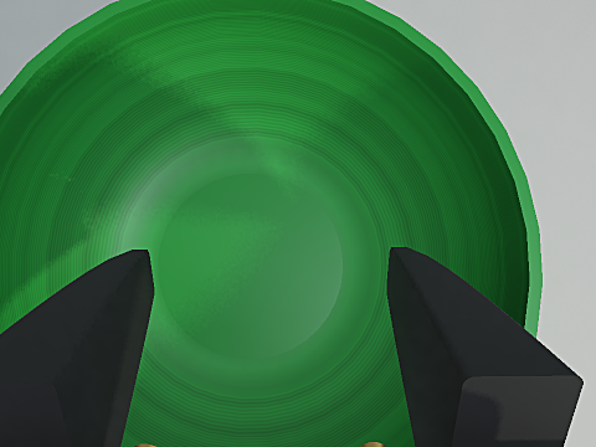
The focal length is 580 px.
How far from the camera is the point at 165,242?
17.3 cm

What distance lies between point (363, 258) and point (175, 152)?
0.212 ft

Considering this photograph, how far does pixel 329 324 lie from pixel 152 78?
87 millimetres

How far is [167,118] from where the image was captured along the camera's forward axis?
6.63 inches

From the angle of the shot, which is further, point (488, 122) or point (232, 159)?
point (232, 159)

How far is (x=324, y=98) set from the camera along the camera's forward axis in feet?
0.55

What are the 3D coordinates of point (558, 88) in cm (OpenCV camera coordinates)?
(8.1, -4.2, 18.2)

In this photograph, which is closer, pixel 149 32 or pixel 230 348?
pixel 149 32

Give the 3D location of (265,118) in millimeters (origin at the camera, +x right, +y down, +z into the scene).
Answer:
(-10, -31, 172)

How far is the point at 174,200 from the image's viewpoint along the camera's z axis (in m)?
0.17

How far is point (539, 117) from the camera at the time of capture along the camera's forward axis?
0.596 ft

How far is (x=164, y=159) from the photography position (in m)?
0.17

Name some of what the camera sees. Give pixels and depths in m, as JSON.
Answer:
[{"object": "bowl", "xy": [242, 207], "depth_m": 0.174}]

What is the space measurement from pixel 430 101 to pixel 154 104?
3.02 inches

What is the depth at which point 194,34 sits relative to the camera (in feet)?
0.51

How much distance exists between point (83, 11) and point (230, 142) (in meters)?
0.06

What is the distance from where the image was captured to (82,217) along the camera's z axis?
165mm
